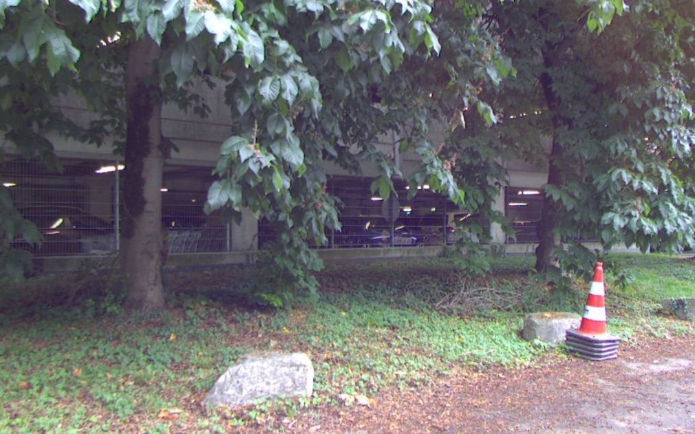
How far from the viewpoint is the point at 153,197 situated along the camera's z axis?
7062 millimetres

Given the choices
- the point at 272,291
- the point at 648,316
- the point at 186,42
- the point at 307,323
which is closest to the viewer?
the point at 186,42

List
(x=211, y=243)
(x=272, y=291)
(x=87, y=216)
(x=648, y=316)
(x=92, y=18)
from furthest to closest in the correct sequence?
(x=211, y=243), (x=87, y=216), (x=648, y=316), (x=272, y=291), (x=92, y=18)

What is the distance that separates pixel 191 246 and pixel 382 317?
571 centimetres

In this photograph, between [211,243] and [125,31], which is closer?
[125,31]

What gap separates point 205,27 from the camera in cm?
312

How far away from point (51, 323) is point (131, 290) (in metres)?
0.90

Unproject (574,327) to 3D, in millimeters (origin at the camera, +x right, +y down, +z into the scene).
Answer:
(2345, 1096, 7108)

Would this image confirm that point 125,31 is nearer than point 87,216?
Yes

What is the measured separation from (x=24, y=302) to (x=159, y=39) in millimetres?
4919

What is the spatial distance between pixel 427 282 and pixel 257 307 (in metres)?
4.09

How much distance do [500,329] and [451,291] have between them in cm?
182

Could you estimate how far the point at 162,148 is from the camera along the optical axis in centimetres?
713

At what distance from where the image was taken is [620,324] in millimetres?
8716

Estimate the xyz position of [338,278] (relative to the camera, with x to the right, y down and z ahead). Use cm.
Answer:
(-15, 98, 1116)

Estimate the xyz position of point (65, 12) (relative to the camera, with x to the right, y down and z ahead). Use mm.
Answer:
(-1287, -902, 3095)

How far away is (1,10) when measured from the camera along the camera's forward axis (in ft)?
11.0

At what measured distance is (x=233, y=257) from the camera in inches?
501

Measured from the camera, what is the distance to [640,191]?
863 centimetres

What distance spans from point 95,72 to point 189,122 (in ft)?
25.9

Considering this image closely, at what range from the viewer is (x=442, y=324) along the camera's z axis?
25.5ft

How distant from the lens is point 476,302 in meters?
9.46

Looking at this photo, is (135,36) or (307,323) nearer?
(135,36)
